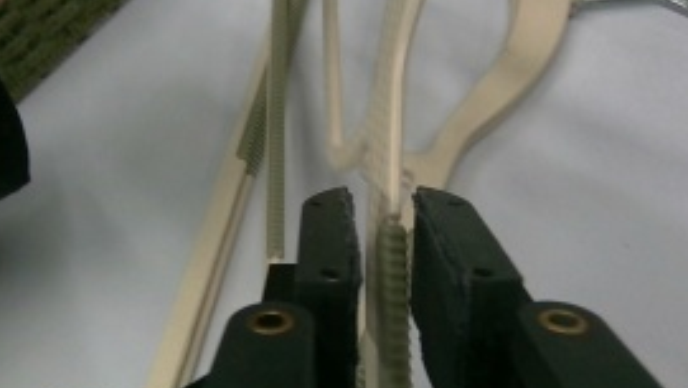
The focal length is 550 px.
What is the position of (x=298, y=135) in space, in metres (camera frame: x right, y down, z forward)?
(-0.019, -0.024, 0.227)

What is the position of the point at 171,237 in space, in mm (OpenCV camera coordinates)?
(-70, 18, 223)

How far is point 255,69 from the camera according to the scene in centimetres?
25.3

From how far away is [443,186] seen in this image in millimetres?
190

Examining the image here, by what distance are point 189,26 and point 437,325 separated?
25.0 cm

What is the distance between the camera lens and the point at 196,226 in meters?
0.221

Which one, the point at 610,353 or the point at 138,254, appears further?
the point at 138,254

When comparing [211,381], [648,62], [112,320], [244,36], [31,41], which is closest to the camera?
[211,381]

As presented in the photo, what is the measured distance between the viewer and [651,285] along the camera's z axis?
157 millimetres

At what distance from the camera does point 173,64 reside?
10.90 inches

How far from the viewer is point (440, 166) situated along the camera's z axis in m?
0.193

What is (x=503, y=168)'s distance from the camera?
19.0 cm

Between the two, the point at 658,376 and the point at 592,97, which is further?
the point at 592,97

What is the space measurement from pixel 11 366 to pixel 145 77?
0.481 feet

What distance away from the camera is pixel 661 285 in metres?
0.156

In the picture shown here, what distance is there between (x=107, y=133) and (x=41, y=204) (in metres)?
0.045

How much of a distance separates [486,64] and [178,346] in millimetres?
155
